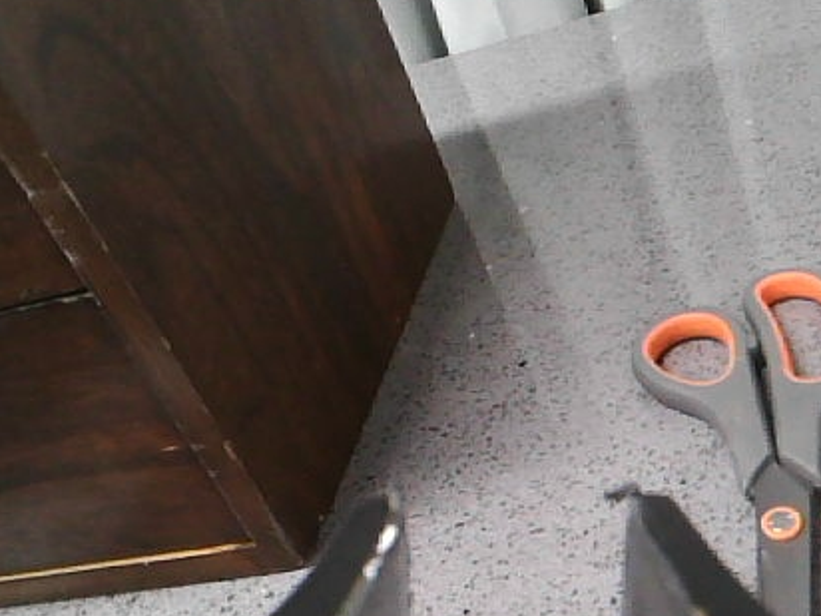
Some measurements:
Looking at the wooden box seen at (160, 192), you'd find the gripper off to the right in this shot.
Vertical direction of the scissors from the wooden box seen at (160, 192) in the frame: down
The scissors, when compared with the wooden box seen at (160, 192) in the photo, sits on the right.
